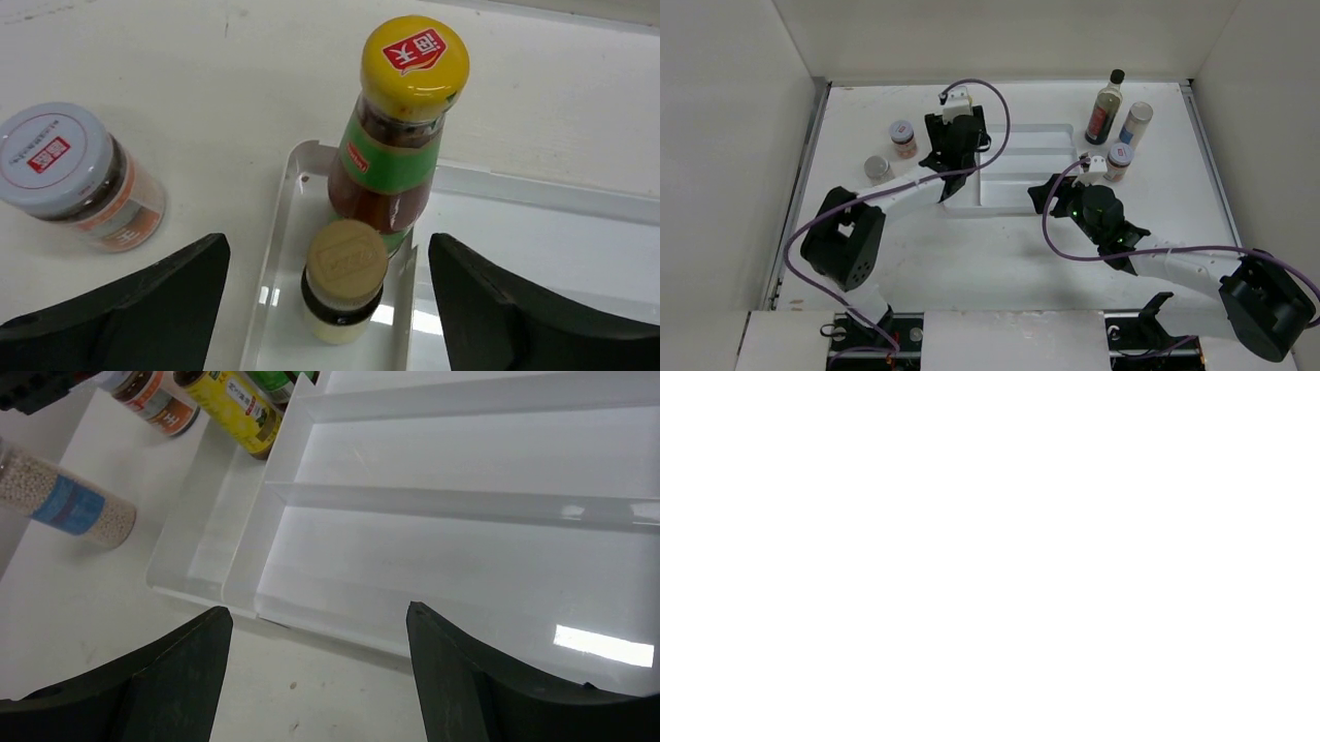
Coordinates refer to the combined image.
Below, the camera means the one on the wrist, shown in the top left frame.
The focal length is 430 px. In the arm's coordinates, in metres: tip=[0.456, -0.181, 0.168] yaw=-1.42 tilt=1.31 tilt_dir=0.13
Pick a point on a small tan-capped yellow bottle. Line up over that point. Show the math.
Small tan-capped yellow bottle: pixel (344, 283)
Going straight down, the gripper lands at: (326, 243)
Gap right in the image ≈ 0.006 m
Gap up in the image ≈ -0.015 m
Image right, in the arm's axes = (cos(yaw), sin(yaw)) = (cos(-1.42), sin(-1.42)) = (0.150, -0.989)
Image up, in the arm's axes = (-sin(yaw), cos(yaw)) = (0.989, 0.150)
Move = gap right × image right + gap up × image up = 0.006 × (0.150, -0.989) + (-0.015) × (0.989, 0.150) = (-0.014, -0.008) m
Goal = tip + move = (0.456, -0.181) + (-0.014, -0.008) = (0.442, -0.189) m
Distance to move = √((-0.014)² + (-0.008)²) = 0.016 m
Already lined up (within 0.02 m)? 0.016 < 0.02, so yes
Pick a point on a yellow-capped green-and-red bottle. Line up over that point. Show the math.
Yellow-capped green-and-red bottle: pixel (398, 137)
Going straight down, the gripper lands at: (326, 243)
Gap right in the image ≈ 0.023 m
Gap up in the image ≈ 0.033 m
Image right, in the arm's axes = (cos(yaw), sin(yaw)) = (cos(-1.42), sin(-1.42)) = (0.150, -0.989)
Image up, in the arm's axes = (-sin(yaw), cos(yaw)) = (0.989, 0.150)
Move = gap right × image right + gap up × image up = 0.023 × (0.150, -0.989) + 0.033 × (0.989, 0.150) = (0.036, -0.018) m
Goal = tip + move = (0.456, -0.181) + (0.036, -0.018) = (0.492, -0.199) m
Distance to move = √(0.036² + (-0.018)²) = 0.040 m
Already lined up (within 0.02 m)? 0.040 ≥ 0.02, so no
